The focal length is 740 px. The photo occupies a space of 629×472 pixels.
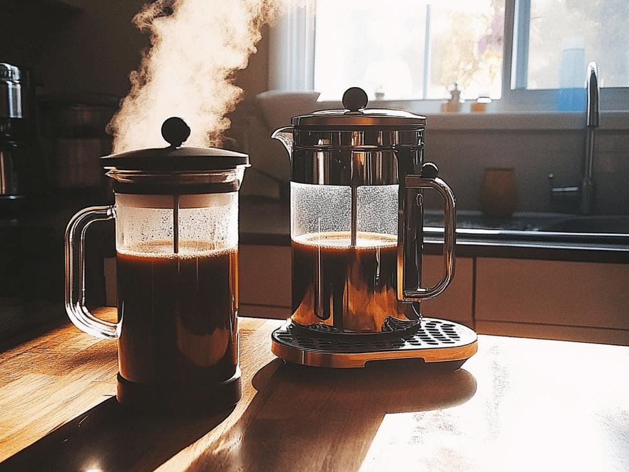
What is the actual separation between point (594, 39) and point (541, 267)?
3.85 ft

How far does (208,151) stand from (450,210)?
0.30 metres

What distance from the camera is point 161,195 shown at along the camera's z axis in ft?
2.19

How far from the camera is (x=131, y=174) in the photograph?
67 cm

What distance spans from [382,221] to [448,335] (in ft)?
0.51

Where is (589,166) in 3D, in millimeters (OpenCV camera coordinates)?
(859, -218, 2367)

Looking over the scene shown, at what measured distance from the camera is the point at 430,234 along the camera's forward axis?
74.7 inches

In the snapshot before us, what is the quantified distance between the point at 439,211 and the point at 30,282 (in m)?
1.34

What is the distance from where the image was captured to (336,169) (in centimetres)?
83

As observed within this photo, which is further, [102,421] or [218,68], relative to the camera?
[218,68]

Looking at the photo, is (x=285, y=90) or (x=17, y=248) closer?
(x=17, y=248)

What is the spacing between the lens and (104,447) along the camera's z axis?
60 cm

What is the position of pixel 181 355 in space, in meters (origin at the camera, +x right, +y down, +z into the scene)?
(-0.13, 0.11, 0.69)

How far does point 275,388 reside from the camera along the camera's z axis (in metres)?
0.77

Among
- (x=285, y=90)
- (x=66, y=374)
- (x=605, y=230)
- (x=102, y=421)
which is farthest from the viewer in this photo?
(x=285, y=90)

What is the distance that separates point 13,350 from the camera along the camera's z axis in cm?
87

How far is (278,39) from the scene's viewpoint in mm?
2707

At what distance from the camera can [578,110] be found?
2.49 m

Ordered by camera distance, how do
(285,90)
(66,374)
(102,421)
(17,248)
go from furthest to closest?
(285,90)
(17,248)
(66,374)
(102,421)

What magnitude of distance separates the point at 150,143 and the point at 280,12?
1.65 metres

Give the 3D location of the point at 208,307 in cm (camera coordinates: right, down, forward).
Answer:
(-10, 7, 70)

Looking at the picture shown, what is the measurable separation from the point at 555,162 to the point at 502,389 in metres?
1.87
